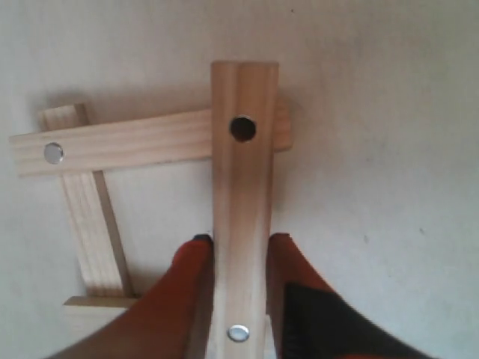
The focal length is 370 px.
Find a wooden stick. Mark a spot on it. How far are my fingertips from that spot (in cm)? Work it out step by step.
Where the fingertips would meet: pixel (243, 260), depth ≈ 12.0 cm
Wooden stick: pixel (243, 86), depth ≈ 9.5 cm
Forward = object depth − fingertip depth = 9.5 − 12.0 = -2.5 cm
Right of the fingertips ≈ 0.0 cm
Down from the fingertips ≈ -5.2 cm
Distance = √(forward² + right² + down²) = √((-2.5)² + 0.0² + (-5.2)²) = 5.8 cm
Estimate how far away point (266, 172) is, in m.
0.10
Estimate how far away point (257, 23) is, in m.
0.13
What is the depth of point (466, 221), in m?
0.12
